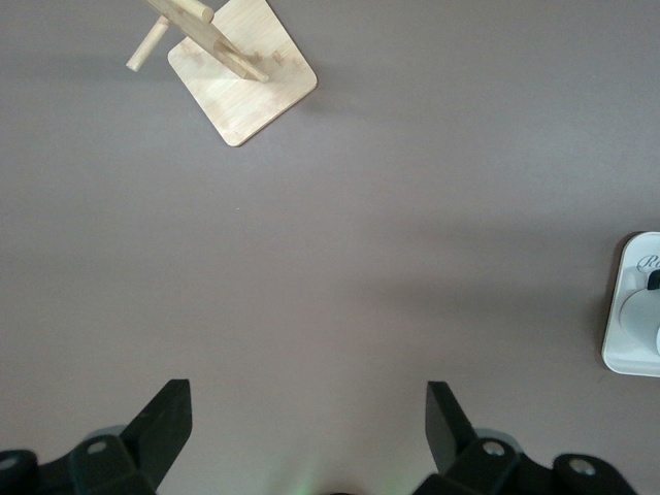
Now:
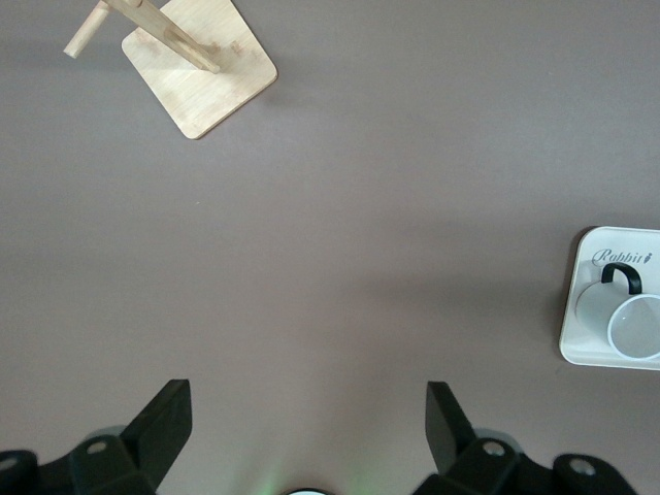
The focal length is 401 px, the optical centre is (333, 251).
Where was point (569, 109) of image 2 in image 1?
[614, 113]
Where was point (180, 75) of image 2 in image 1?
[223, 85]
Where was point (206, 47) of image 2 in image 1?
[249, 57]
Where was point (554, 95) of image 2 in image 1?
[597, 98]
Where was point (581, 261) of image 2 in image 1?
[625, 267]
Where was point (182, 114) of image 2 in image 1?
[224, 123]
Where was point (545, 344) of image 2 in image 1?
[586, 352]
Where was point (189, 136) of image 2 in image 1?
[230, 144]
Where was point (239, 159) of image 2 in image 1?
[279, 165]
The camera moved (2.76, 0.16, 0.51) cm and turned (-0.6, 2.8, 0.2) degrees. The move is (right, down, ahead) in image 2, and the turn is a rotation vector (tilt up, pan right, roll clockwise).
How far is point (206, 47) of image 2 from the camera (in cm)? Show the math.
Match in image 1: (249, 57)
Lens distortion: small
With the camera's turn undone = (249, 57) rotated by (0.6, -2.8, -0.2) degrees = (227, 50)
Shift in x = 227 − 206 = 21 px
Pixels from centre = 227 − 333 = -106 px
Depth = (focal length × move right − pixels from centre × move ahead) / shift = (401 × 2.76 − (-106) × 0.51) / 21 = (1106.76 − (-54.06)) / 21 = 1160.82 / 21 = 55.3 cm
